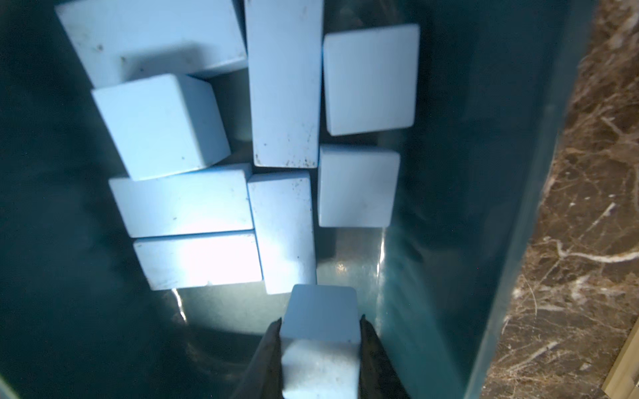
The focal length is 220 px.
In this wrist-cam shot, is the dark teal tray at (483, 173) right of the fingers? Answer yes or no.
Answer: Yes
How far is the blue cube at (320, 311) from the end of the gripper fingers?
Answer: About 1.1 centimetres
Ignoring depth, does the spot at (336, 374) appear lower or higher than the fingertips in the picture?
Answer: Lower
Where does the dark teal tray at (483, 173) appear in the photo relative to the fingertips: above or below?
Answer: Above
